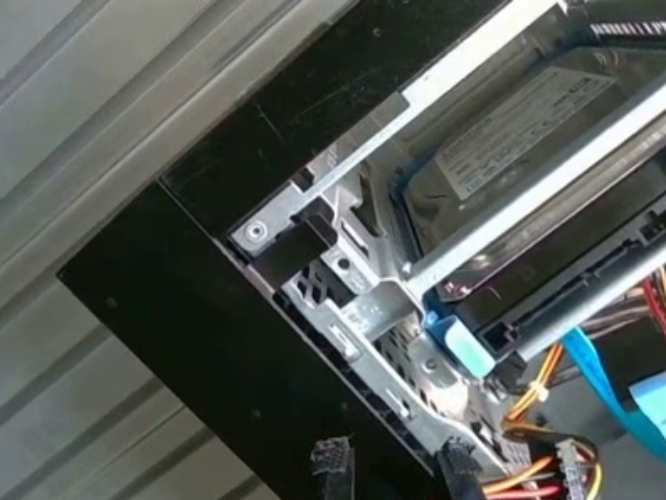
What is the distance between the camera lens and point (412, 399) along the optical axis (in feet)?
0.56

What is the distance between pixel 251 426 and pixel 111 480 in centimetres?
25.9

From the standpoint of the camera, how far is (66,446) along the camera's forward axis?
0.38 metres

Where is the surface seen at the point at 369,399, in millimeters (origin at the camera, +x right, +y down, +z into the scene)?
(10, 39, 175)

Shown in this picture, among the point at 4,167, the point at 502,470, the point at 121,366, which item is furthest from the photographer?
the point at 121,366

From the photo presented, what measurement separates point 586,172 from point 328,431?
94 mm

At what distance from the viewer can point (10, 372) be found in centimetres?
36.8

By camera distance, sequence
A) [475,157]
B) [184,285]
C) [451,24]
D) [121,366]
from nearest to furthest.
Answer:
1. [451,24]
2. [184,285]
3. [475,157]
4. [121,366]

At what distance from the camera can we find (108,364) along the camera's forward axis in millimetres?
365

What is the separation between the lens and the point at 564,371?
33.9cm

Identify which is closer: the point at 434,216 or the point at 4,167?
the point at 434,216

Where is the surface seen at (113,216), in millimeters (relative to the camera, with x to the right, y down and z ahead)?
(-51, -8, 154)

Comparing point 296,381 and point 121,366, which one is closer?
point 296,381

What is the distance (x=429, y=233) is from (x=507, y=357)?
0.05 m

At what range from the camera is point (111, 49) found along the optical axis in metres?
0.31

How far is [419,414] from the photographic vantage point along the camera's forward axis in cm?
17.3

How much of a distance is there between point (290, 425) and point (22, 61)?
0.24m

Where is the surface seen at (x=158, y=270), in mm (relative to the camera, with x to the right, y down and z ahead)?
(-41, 5, 157)

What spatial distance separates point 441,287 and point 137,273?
0.268 ft

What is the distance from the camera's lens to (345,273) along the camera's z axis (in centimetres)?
17.2

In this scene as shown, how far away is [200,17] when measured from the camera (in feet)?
1.01

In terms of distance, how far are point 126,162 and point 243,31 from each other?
0.09m

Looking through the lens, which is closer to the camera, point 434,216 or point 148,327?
point 148,327
